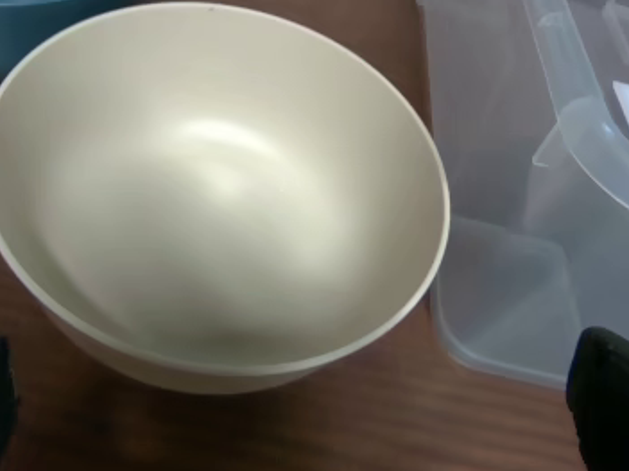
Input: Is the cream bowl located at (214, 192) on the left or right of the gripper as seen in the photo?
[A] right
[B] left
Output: B
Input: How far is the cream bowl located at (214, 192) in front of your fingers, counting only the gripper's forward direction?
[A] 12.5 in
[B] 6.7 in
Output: B
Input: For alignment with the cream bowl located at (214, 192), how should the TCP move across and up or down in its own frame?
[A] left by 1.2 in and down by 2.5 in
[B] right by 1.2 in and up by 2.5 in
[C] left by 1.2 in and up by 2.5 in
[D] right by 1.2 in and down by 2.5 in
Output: A
